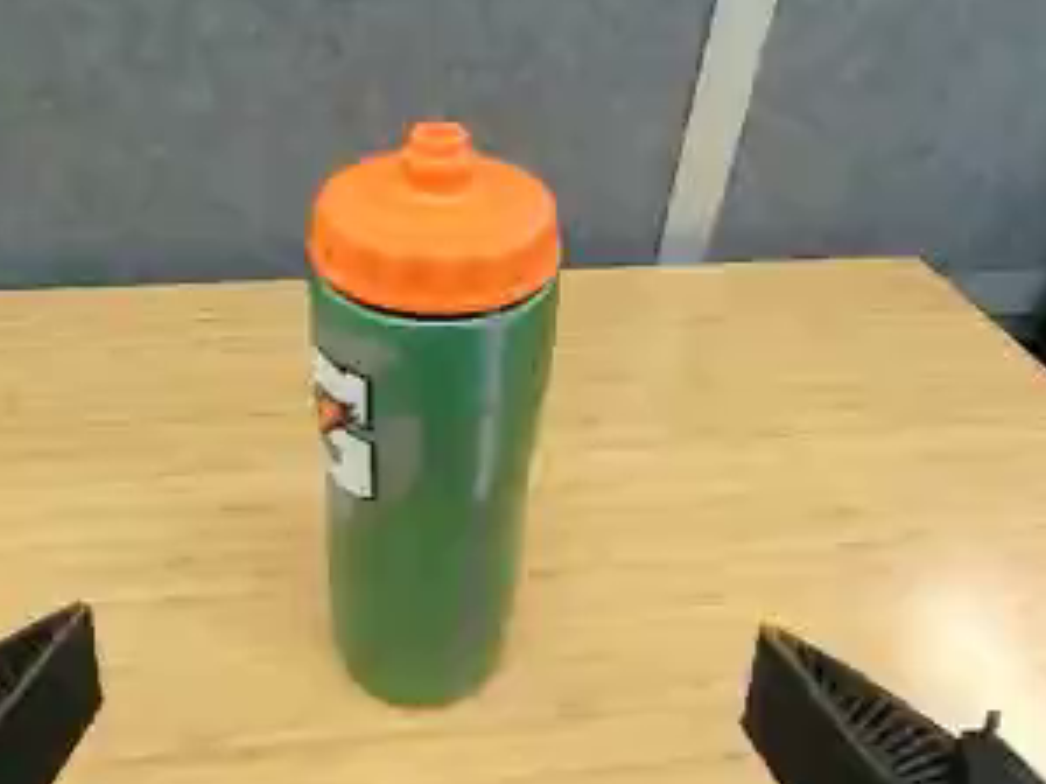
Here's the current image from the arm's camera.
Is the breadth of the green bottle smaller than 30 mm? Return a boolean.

false

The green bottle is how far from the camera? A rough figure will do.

I'd estimate 204 mm.

